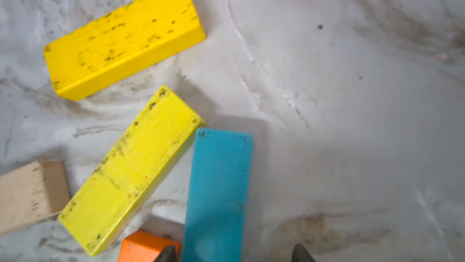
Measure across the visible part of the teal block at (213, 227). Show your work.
Physical span: about 2.9 cm
Endpoints: (185, 224), (242, 231)
Span in pixels = sqrt((242 - 185)^2 + (231 - 224)^2) = 57 px
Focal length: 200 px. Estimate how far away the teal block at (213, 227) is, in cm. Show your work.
Distance = focal length * physical span / span in pixels = 200 * 2.9 / 57 = 10.2 cm
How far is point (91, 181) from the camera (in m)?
0.107
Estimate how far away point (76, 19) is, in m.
0.132
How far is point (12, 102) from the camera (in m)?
0.132
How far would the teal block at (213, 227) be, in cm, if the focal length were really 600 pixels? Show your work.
Distance = focal length * physical span / span in pixels = 600 * 2.9 / 57 = 30.5 cm
